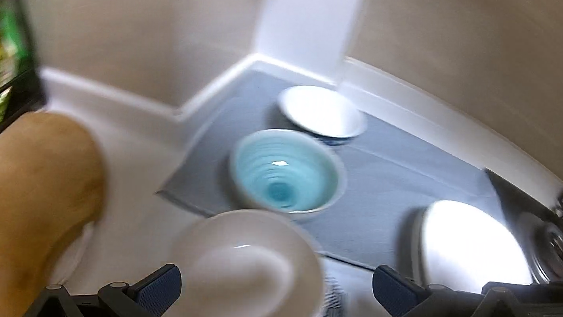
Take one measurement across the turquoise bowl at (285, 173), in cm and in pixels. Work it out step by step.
Actual size ≈ 12.3 cm
Opposite edges: (228, 168), (344, 174)
Apparent size = √((344 − 228)² + (174 − 168)²) = 116 px
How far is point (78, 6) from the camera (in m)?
0.24
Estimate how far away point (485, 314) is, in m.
0.07
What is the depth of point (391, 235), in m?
0.34
